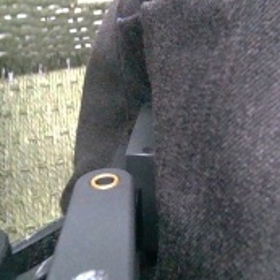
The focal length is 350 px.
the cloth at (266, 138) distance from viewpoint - 5.9 centimeters
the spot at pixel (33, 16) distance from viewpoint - 30.9 centimeters
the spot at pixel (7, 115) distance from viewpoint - 33.0 centimeters
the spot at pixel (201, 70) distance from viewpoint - 6.5 centimeters
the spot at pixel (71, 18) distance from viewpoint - 32.0 centimeters
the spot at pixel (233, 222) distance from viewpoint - 6.2 centimeters
